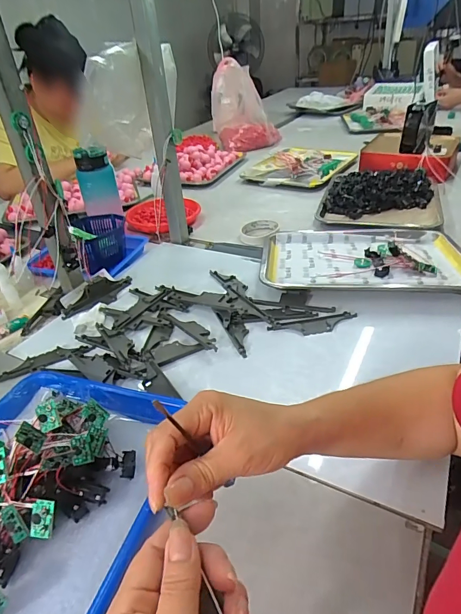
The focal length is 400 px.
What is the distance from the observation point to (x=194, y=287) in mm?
725

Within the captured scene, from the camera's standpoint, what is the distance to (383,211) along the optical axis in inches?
36.40

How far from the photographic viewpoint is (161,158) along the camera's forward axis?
77.6 cm

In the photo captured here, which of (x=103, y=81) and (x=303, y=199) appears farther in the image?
(x=303, y=199)

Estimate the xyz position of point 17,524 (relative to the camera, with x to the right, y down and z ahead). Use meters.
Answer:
(-0.174, 0.178, 0.327)

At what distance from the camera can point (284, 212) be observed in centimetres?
98.8

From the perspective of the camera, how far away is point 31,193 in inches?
23.70

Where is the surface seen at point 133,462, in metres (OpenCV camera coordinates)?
(-0.099, 0.158, 0.407)

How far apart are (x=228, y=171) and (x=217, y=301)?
0.73 meters

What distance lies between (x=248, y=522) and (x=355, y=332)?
1.045ft

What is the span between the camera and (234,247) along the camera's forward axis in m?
0.84

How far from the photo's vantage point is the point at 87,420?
42.5 cm

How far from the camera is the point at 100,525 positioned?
376 millimetres

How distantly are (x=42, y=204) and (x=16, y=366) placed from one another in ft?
0.81

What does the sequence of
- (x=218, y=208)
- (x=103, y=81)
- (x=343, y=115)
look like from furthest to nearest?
(x=343, y=115) → (x=218, y=208) → (x=103, y=81)

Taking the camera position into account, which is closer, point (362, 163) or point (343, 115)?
point (362, 163)

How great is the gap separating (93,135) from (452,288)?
26.69 inches

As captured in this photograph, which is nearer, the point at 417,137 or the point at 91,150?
the point at 91,150

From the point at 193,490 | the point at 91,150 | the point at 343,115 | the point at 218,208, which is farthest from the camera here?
the point at 343,115

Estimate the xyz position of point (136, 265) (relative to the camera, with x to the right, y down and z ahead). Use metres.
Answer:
(-0.190, -0.084, 0.804)

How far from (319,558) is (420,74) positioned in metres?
2.68

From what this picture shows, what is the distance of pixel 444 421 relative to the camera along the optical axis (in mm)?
349

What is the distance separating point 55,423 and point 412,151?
3.719ft
